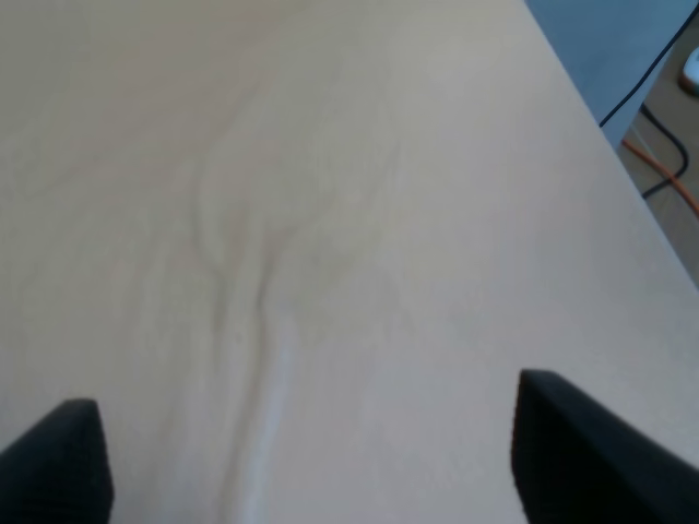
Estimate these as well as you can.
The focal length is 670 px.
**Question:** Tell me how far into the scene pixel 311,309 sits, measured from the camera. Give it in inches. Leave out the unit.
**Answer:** 15.8

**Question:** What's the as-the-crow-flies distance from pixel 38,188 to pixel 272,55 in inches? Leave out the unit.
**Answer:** 7.5

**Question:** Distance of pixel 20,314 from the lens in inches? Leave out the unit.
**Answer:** 15.8

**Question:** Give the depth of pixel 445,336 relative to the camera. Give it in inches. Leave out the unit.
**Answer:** 15.5

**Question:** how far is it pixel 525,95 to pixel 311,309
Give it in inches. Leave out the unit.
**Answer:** 8.9

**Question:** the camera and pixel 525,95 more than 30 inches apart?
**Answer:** No

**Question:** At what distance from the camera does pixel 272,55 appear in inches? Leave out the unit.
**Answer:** 19.9

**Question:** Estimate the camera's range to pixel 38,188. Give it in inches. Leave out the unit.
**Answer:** 17.5

